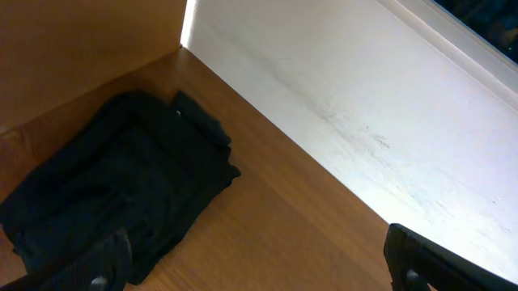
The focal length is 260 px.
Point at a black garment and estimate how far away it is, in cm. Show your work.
Location: (141, 170)
Edge pixels: (67, 144), (174, 245)
Apparent size = √((174 - 67)² + (245 - 144)²) = 147 px
True size ≈ 23.3 cm
Distance from the camera = focal length × true size / apparent size = 260 × 23.3 / 147 = 41.2 cm
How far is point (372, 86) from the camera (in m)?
0.49
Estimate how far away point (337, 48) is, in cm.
48.3
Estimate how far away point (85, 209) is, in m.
0.38
